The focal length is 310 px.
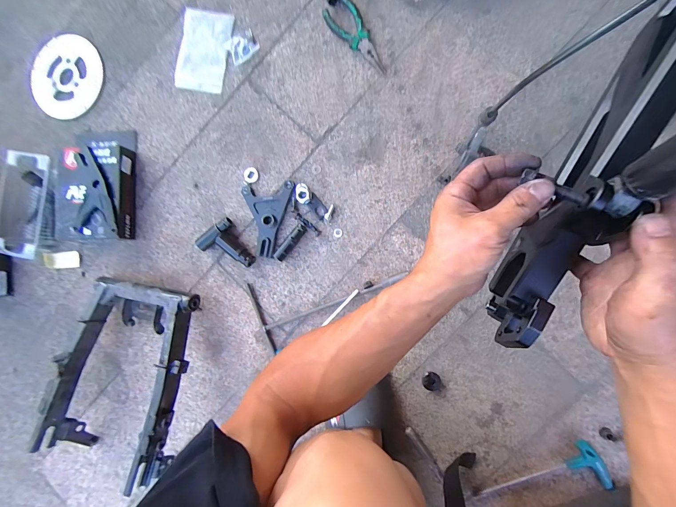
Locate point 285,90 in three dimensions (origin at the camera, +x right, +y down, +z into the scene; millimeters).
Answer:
(-99, -307, 581)

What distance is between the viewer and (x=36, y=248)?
613mm

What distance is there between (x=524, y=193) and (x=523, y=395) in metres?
0.427

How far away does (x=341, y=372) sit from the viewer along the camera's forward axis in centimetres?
28.4

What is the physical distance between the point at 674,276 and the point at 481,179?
0.437 feet

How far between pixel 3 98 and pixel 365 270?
850mm

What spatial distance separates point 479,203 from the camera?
28.0cm

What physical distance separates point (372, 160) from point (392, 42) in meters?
0.210

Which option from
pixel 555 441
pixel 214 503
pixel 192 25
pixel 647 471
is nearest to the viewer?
pixel 214 503

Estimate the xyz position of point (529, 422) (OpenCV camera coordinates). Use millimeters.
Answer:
(313, 277, 504)

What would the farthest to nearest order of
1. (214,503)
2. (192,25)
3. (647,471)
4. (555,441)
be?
1. (192,25)
2. (555,441)
3. (647,471)
4. (214,503)

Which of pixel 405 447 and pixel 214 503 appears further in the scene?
pixel 405 447

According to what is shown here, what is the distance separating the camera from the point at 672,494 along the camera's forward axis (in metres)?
0.200

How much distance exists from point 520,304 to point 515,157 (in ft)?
0.412

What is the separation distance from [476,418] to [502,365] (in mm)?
99

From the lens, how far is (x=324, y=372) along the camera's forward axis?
0.932 feet

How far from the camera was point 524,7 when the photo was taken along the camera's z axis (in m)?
0.513

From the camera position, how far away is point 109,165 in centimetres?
59.2

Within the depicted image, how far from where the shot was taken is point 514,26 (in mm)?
516

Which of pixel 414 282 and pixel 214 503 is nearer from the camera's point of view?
pixel 214 503

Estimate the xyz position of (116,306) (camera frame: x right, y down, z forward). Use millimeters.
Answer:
(-447, 106, 620)

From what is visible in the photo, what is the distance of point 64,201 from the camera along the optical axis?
62.3 centimetres
